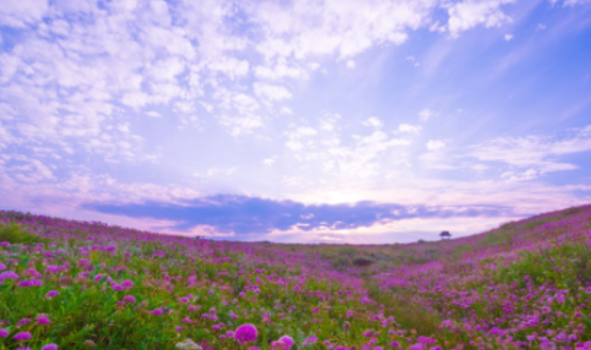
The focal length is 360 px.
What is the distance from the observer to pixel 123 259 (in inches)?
382

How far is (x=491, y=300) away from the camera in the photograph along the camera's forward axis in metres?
10.1

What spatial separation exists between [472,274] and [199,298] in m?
12.3

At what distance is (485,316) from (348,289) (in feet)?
15.7

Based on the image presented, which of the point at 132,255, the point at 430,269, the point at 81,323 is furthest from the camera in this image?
the point at 430,269

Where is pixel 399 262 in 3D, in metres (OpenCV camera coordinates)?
(8.21, 6.87, 27.16)

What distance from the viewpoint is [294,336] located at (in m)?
6.21

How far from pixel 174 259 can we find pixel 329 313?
5.34 m

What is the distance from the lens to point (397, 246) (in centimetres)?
4172

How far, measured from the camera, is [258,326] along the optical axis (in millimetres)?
6572

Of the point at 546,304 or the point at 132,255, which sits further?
the point at 132,255

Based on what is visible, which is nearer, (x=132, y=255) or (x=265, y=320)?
(x=265, y=320)

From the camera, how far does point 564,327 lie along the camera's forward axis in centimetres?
655

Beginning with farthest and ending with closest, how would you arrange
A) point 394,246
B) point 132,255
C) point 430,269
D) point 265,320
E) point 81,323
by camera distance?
point 394,246
point 430,269
point 132,255
point 265,320
point 81,323

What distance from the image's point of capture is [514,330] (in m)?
7.09

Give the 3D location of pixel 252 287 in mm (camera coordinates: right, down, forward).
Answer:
(-1016, 2969, 9694)

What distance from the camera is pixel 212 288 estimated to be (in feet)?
27.5

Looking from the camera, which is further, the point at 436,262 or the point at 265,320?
the point at 436,262

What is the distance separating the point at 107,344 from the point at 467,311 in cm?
965

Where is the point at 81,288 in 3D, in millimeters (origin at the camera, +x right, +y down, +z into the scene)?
(-2890, 1596, 5457)

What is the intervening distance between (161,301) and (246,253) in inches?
488

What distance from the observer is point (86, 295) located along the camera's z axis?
4.98 meters

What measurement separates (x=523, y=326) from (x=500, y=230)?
81.0 feet
